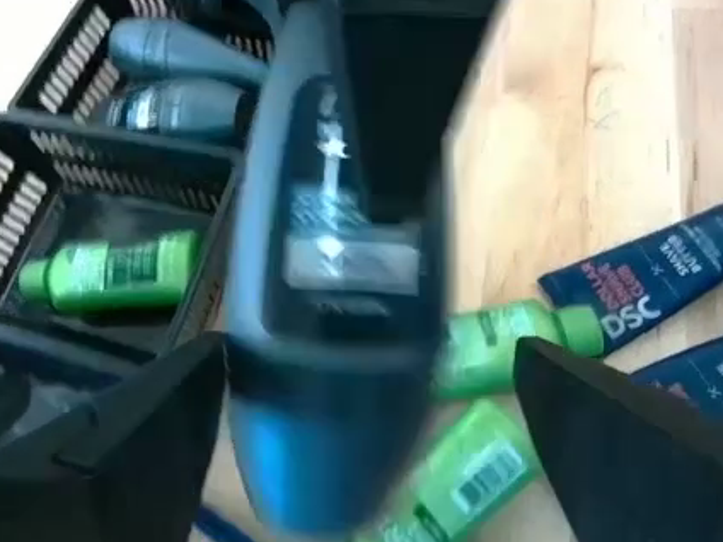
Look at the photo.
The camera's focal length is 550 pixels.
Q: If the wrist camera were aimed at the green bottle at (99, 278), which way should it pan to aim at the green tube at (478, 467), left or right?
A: Right.
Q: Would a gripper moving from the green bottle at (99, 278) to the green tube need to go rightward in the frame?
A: Yes.
